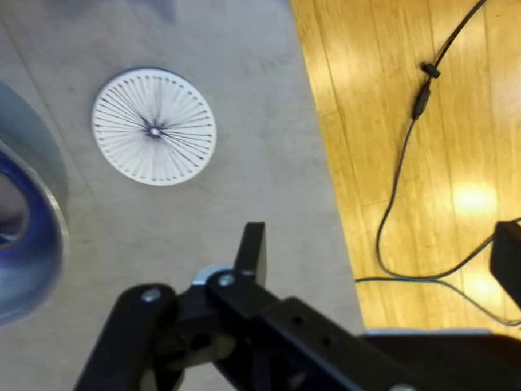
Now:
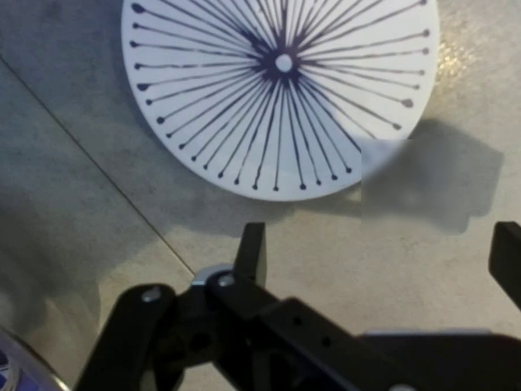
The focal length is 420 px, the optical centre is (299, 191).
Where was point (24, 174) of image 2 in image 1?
[35, 145]
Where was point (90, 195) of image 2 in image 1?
[62, 161]
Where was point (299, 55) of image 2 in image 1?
[161, 130]
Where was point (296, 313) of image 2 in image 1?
on the gripper
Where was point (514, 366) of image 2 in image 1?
on the gripper
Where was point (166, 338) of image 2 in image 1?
on the gripper
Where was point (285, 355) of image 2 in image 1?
on the gripper
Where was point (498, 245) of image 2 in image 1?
on the gripper
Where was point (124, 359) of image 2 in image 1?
on the gripper
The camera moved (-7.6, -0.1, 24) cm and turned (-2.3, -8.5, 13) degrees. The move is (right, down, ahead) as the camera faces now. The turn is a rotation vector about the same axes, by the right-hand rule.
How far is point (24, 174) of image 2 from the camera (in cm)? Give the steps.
Match in image 1: (35, 145)
Lens distortion: small
Corrected for the turn = (35, 145) rotated by (2.3, 8.5, -13) degrees = (109, 182)
Shift in x = 109 - 24 = 85 px
Pixels from centre = 109 - 299 = -190 px
Depth = (focal length * move right - pixels from centre * move ahead) / shift = (420 * (-7.6) - (-190) * 24) / 85 = (-3192 - (-4560)) / 85 = 1368 / 85 = 16.1 cm
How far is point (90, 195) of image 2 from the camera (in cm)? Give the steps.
Match in image 1: (62, 161)
Lens distortion: small
Corrected for the turn = (62, 161) rotated by (2.3, 8.5, -13) degrees = (135, 191)
Shift in x = 135 - 90 = 45 px
Pixels from centre = 135 - 299 = -164 px
Depth = (focal length * move right - pixels from centre * move ahead) / shift = (420 * (-7.6) - (-164) * 24) / 45 = (-3192 - (-3936)) / 45 = 744 / 45 = 16.5 cm
